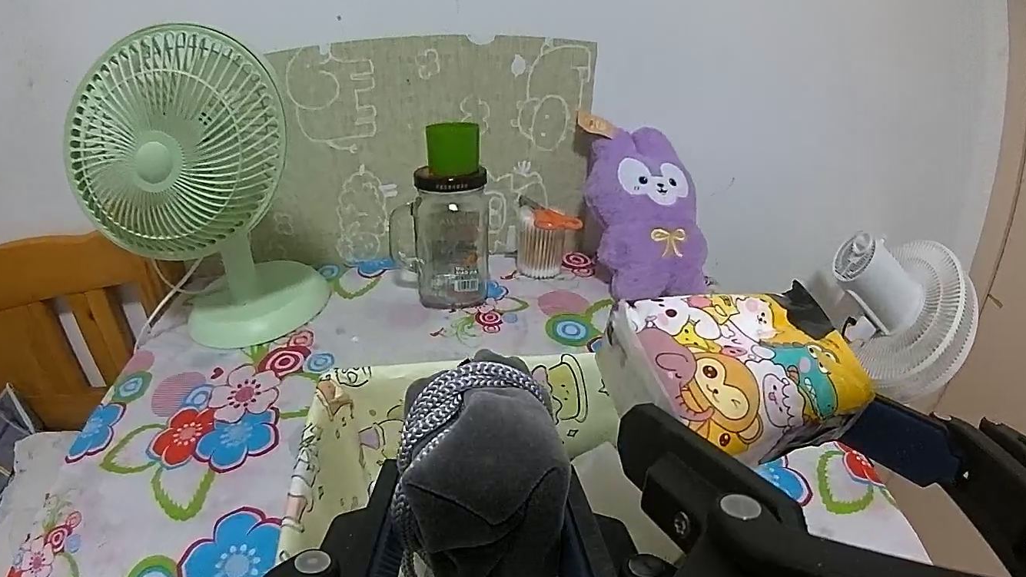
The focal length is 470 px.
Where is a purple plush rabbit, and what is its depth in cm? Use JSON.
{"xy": [642, 194], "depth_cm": 48.0}
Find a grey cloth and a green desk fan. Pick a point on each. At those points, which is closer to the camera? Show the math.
Grey cloth: at (489, 492), depth ≈ 8.3 cm
Green desk fan: at (177, 124), depth ≈ 27.7 cm
Comparison: 8.3 < 27.7
Closer to the camera: grey cloth
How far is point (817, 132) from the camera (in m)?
0.533
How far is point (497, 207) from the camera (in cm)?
58.4
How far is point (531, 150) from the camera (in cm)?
54.5
